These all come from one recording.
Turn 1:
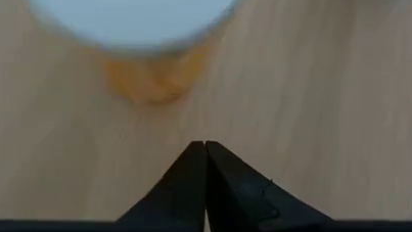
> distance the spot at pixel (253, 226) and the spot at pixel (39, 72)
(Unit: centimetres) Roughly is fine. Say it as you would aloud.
nine centimetres
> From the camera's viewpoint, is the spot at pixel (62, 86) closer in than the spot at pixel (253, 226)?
no
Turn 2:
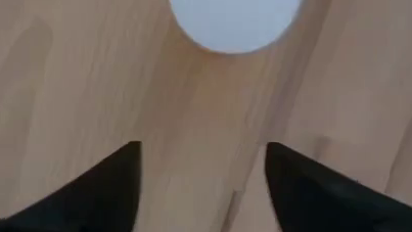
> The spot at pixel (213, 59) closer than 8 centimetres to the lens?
no
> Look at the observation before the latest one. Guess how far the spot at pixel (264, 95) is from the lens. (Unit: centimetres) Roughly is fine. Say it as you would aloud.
twelve centimetres
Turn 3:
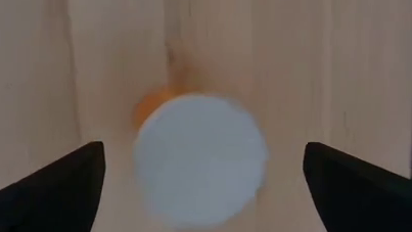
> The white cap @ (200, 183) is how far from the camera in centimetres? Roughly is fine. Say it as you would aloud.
eleven centimetres
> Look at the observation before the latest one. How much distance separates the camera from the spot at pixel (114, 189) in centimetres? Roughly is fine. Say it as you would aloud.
seven centimetres
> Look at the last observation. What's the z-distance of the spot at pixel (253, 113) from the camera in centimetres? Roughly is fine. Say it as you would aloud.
nineteen centimetres
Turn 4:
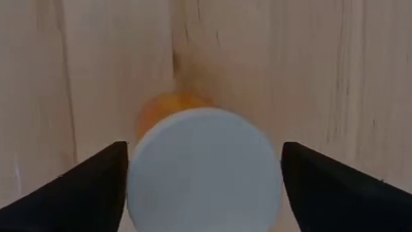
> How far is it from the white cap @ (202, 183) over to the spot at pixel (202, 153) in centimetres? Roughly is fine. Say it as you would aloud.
one centimetre
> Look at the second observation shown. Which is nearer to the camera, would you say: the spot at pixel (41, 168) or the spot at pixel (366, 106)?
the spot at pixel (41, 168)
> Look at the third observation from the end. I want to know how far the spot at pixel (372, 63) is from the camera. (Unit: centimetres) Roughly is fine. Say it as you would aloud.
thirty-three centimetres
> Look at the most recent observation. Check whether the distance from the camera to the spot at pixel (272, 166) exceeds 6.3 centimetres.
yes
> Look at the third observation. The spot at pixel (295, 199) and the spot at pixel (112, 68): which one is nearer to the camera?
the spot at pixel (112, 68)
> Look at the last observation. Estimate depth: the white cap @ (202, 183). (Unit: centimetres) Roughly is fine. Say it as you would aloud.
nine centimetres
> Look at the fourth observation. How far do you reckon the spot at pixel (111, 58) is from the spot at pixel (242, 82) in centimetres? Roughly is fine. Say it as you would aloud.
six centimetres
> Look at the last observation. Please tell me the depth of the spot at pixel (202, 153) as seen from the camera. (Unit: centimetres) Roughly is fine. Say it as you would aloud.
nine centimetres
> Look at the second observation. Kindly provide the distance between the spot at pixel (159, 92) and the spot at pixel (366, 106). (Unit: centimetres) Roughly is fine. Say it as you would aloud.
twenty-four centimetres
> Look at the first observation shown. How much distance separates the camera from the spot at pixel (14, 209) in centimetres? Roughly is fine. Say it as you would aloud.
eleven centimetres
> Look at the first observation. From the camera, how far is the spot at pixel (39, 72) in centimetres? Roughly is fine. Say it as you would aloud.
twelve centimetres
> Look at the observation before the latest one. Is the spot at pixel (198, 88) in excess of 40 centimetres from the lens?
no
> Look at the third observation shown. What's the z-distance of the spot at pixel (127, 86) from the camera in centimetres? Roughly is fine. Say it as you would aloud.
seventeen centimetres
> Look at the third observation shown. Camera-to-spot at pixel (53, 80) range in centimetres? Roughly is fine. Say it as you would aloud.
sixteen centimetres
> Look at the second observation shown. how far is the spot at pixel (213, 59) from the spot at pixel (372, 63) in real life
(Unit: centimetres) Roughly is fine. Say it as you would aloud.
twenty-two centimetres
